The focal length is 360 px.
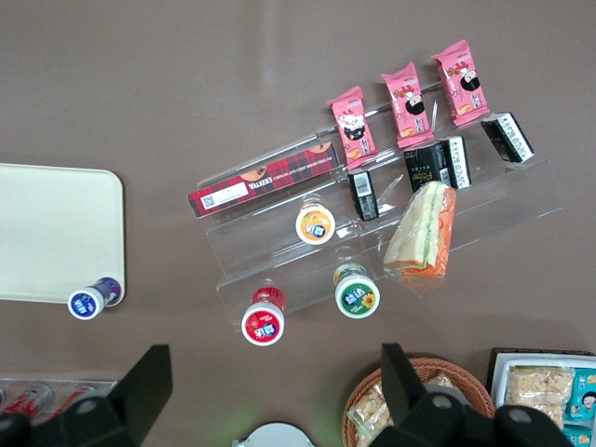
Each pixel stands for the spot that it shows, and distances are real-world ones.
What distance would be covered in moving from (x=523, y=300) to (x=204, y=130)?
68.8cm

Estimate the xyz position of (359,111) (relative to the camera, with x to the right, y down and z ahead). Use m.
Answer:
(0.093, -0.181, 0.575)

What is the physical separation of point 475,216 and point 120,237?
26.45 inches

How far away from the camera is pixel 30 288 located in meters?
0.704

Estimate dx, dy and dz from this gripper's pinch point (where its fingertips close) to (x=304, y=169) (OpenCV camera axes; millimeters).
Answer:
(13, -137, 393)

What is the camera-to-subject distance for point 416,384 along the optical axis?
4.19 inches

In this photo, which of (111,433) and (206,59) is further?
(206,59)

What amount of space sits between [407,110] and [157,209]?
47.8cm

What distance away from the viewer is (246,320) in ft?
1.517

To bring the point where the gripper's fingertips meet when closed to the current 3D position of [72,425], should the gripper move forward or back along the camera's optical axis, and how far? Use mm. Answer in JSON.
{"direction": "back", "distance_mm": 65}

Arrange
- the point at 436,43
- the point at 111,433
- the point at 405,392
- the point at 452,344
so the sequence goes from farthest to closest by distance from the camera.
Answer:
1. the point at 452,344
2. the point at 436,43
3. the point at 405,392
4. the point at 111,433

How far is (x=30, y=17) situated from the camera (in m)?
0.621

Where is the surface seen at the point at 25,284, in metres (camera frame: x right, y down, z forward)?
(-0.547, 0.120, 0.703)

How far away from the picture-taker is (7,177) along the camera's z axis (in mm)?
667

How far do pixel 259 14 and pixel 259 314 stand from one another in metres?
0.502

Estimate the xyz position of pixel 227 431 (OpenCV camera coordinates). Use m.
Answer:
(-0.157, 0.439, 0.752)

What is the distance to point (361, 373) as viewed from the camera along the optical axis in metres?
0.725

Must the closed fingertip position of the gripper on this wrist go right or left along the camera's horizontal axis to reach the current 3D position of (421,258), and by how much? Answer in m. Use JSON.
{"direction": "right", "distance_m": 0.149}

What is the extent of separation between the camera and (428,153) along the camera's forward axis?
20.15 inches

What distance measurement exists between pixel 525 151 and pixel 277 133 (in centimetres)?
39.3

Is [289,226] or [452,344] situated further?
[452,344]

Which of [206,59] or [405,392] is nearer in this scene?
[405,392]

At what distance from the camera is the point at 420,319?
2.311 feet

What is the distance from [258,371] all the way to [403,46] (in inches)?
26.48

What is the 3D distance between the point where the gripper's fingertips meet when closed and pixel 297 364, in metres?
0.614

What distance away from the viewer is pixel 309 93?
2.082ft

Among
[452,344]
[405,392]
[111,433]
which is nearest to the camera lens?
[111,433]
